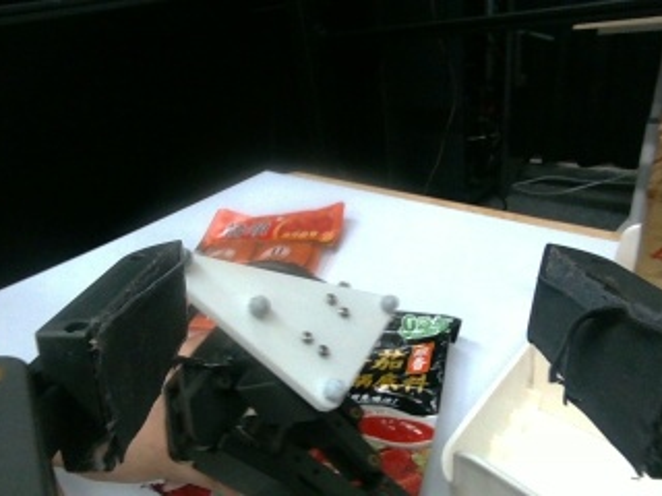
Checking point (131, 158) against point (561, 112), the farther from the camera turns out to be point (561, 112).
The vector from point (648, 356) to point (131, 158) has a length of 1.4 m.
Point (365, 147) and point (315, 263) differ in depth, and the closer of them is point (315, 263).
The distance from the camera to point (534, 156) comes out to 2.2 m.
The estimated distance from point (92, 383) to point (365, 147) is 1.8 m.
